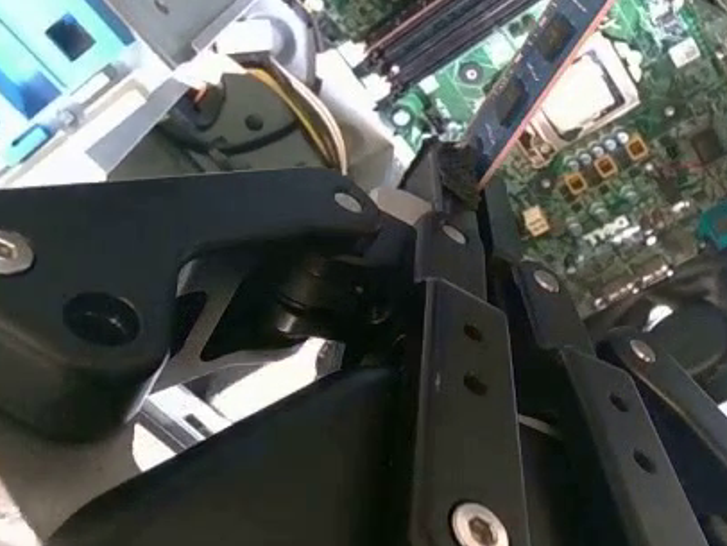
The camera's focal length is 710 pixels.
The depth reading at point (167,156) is 39 cm.
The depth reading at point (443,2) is 33 cm.
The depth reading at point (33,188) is 8 cm.
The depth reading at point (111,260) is 8 cm.
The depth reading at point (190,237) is 9 cm.
